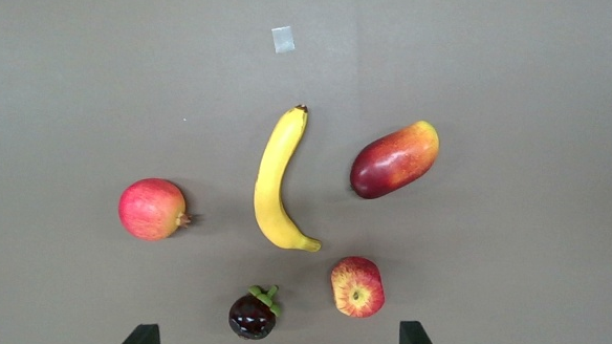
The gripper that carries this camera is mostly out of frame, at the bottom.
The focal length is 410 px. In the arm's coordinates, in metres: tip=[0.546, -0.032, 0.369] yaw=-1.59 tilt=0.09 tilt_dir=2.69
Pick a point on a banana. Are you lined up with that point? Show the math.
Banana: pixel (278, 179)
Spot straight below the gripper: (311, 177)
Gap right in the image ≈ -0.040 m
Gap up in the image ≈ 0.003 m
Image right, in the arm's axes = (cos(yaw), sin(yaw)) = (cos(-1.59), sin(-1.59)) = (-0.019, -1.000)
Image up, in the arm's axes = (-sin(yaw), cos(yaw)) = (1.000, -0.019)
Move = gap right × image right + gap up × image up = -0.040 × (-0.019, -1.000) + 0.003 × (1.000, -0.019) = (0.004, 0.040) m
Target = tip + move = (0.546, -0.032) + (0.004, 0.040) = (0.550, 0.008) m
Distance to move = √(0.004² + 0.040²) = 0.040 m
Lined up (within 0.02 m)? 0.040 ≥ 0.02, so no
